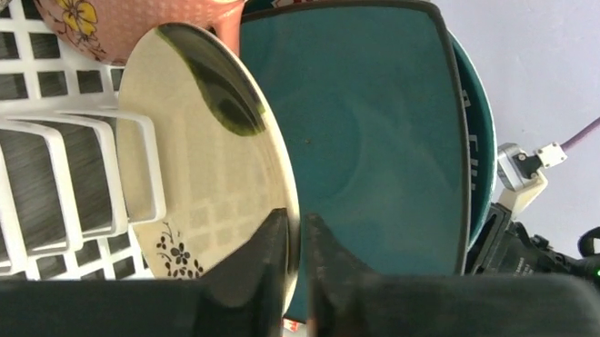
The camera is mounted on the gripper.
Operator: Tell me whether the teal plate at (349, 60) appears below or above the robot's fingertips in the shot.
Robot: above
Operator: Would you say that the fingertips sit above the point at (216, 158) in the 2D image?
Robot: no
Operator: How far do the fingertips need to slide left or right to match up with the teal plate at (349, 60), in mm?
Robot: 28 mm right
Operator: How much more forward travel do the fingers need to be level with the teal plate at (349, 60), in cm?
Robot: 8.6 cm
